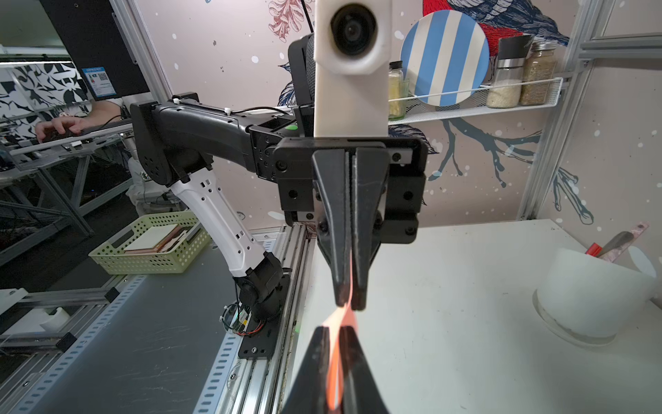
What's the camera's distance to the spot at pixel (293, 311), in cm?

54.5 cm

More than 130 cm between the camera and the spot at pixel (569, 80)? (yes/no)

no

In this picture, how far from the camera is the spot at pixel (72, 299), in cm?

64.5 cm

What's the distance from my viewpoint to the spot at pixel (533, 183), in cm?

70.1 cm

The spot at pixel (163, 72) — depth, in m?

0.602 m

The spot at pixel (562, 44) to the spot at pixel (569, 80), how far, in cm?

8.1 cm

